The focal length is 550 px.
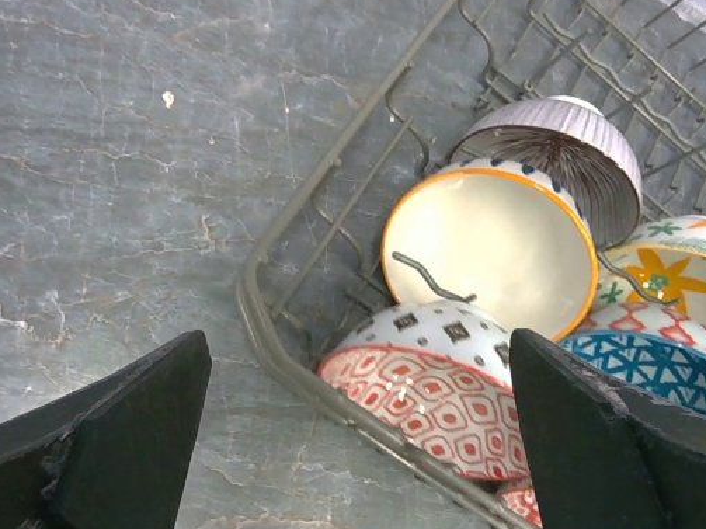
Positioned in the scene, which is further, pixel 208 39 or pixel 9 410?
pixel 208 39

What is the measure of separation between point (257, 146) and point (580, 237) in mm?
192

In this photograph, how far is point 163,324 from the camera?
292mm

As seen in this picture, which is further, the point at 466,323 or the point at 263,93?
the point at 263,93

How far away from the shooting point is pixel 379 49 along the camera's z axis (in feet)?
1.261

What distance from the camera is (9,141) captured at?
289mm

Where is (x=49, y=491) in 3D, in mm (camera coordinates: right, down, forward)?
(-46, 34, 82)

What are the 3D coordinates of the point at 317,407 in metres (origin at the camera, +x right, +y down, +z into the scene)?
(-0.020, 0.081, 0.308)

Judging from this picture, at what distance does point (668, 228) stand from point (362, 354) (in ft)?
0.644

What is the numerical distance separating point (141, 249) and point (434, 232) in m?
0.159

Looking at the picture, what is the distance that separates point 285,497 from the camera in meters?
0.290

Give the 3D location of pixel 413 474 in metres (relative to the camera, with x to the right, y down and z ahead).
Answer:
(0.035, 0.123, 0.317)

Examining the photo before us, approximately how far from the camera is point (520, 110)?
0.301m

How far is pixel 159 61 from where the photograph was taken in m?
0.328

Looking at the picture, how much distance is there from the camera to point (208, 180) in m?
0.320

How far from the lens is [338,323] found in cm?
32.5

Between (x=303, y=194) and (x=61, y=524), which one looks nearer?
(x=61, y=524)

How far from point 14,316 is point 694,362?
1.086ft

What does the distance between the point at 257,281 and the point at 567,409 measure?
237 millimetres

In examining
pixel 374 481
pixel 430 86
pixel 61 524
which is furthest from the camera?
pixel 430 86

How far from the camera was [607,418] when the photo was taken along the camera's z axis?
0.082 meters

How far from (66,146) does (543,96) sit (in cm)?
33.8

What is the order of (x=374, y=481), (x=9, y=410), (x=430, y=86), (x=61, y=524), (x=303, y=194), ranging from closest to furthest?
(x=61, y=524) → (x=9, y=410) → (x=374, y=481) → (x=303, y=194) → (x=430, y=86)
